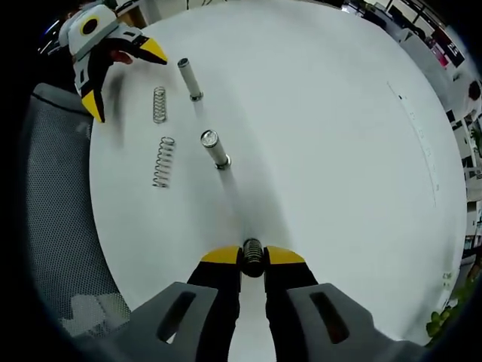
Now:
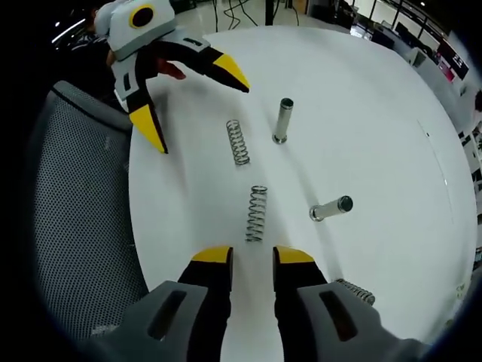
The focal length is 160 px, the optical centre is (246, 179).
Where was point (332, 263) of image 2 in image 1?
[238, 214]
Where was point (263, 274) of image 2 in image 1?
[170, 217]
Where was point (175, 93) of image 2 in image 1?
[129, 74]
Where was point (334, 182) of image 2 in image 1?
[245, 129]
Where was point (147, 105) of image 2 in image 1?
[92, 90]
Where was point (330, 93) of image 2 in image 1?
[265, 52]
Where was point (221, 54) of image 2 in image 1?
[148, 39]
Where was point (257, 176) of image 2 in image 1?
[171, 129]
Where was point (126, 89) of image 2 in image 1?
[81, 81]
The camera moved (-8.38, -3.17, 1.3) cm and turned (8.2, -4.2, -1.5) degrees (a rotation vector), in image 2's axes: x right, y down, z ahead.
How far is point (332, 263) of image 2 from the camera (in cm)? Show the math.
Match in image 1: (238, 214)
Lens distortion: too large to triangulate
Depth ≈ 12.7 cm
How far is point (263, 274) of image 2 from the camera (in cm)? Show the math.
Match in image 1: (170, 217)
Lens distortion: too large to triangulate
Depth ≈ 13.0 cm
